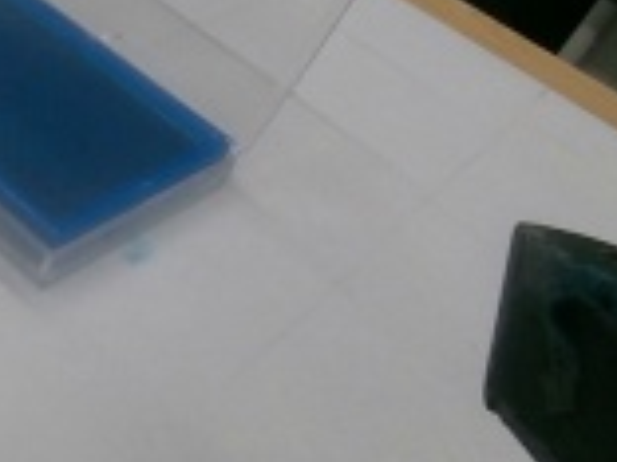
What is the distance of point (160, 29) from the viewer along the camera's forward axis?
30.0 centimetres

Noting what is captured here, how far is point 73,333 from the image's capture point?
0.702 ft

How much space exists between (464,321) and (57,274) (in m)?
0.13

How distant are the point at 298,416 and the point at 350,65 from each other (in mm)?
200

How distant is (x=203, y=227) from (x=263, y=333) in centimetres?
4.3

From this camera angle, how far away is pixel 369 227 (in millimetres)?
305

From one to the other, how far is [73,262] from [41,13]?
110 mm

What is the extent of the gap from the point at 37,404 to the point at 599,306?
0.467 ft

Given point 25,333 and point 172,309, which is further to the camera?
point 172,309

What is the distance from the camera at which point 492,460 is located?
0.810ft

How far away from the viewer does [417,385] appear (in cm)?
25.6

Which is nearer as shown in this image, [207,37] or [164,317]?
[164,317]

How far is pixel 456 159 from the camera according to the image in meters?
0.36

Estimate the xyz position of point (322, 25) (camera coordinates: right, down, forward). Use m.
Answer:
(0.003, -0.064, 0.275)

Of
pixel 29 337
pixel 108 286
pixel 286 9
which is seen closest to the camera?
pixel 29 337

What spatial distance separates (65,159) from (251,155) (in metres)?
0.08

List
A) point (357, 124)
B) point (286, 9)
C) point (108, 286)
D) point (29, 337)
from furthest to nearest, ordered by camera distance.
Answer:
1. point (357, 124)
2. point (286, 9)
3. point (108, 286)
4. point (29, 337)

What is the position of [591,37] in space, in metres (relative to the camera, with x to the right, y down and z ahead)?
(0.489, -0.347, 1.702)

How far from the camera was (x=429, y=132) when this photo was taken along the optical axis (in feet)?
1.21

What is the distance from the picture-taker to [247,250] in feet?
0.88

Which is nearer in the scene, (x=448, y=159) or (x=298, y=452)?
(x=298, y=452)

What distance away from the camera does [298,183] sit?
1.004 ft

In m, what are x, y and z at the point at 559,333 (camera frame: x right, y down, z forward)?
(0.024, 0.010, 0.094)
